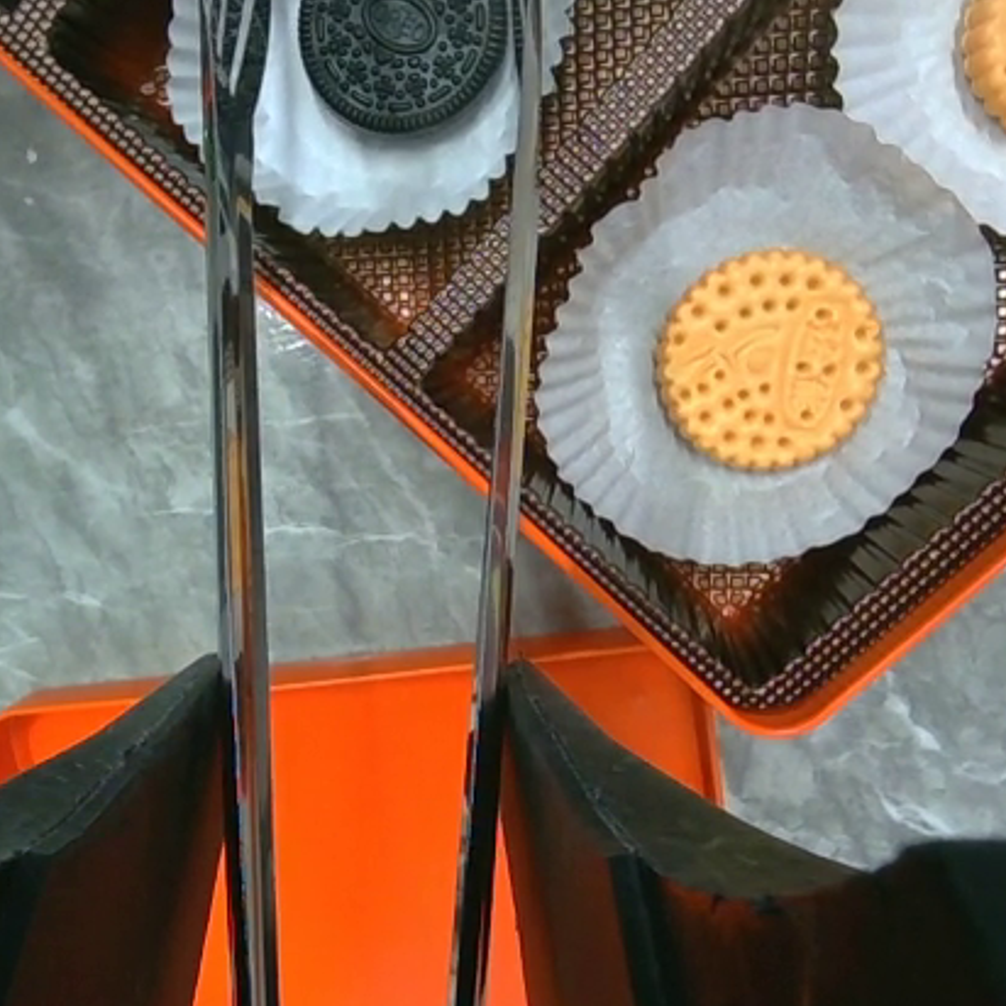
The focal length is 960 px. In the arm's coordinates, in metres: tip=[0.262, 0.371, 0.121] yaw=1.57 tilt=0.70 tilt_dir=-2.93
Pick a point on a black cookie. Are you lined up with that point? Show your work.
Black cookie: pixel (401, 45)
Spot straight below the gripper: (452, 553)
Offset right in the picture ≈ -0.010 m
Offset up in the picture ≈ 0.117 m
Picture right, in the arm's axes = (cos(yaw), sin(yaw)) = (cos(1.57), sin(1.57)) = (0.001, 1.000)
Picture up, in the arm's axes = (-sin(yaw), cos(yaw)) = (-1.000, 0.001)
Move = offset right · picture right + offset up · picture up = -0.010 · (0.001, 1.000) + 0.117 · (-1.000, 0.001) = (-0.117, -0.010) m
Target = tip + move = (0.262, 0.371) + (-0.117, -0.010) = (0.145, 0.361) m
Length of the move = √((-0.117)² + (-0.010)²) = 0.117 m
Lined up (within 0.02 m)? 0.117 ≥ 0.02, so no
